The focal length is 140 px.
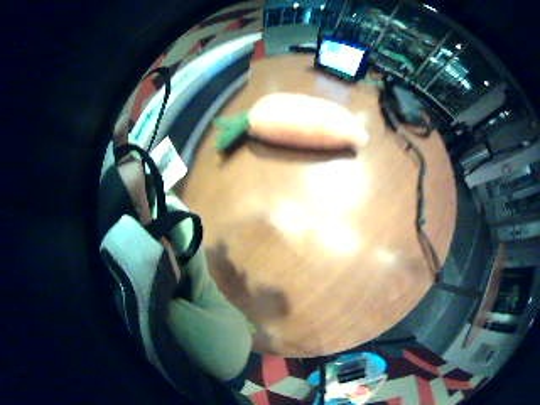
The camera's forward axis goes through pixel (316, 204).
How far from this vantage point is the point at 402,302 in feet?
0.52

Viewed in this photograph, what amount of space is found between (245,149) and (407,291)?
0.35m

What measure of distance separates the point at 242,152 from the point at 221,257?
159 millimetres

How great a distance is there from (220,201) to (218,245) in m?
0.06

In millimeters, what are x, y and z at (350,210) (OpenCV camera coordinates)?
(46, 8, 187)

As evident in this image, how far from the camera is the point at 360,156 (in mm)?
208

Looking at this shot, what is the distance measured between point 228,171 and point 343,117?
18.2 cm

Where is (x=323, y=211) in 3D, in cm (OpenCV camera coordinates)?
(0.8, 1.0, 18.2)

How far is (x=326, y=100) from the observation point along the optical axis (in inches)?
8.89

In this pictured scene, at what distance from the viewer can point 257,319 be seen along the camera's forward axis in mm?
138

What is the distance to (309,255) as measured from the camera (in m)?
0.17

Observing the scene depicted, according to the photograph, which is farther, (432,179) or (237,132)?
(432,179)

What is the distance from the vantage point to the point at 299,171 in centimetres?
19.1

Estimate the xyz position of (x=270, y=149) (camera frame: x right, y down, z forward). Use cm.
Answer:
(-7.0, -8.4, 19.3)

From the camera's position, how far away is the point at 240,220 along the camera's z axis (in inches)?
6.61

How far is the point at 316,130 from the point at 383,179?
5.10 inches

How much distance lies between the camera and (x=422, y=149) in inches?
9.22

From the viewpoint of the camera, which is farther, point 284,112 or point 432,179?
point 432,179

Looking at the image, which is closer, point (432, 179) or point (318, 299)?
point (318, 299)

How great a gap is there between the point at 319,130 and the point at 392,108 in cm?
23.5

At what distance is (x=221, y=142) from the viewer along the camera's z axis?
0.510ft
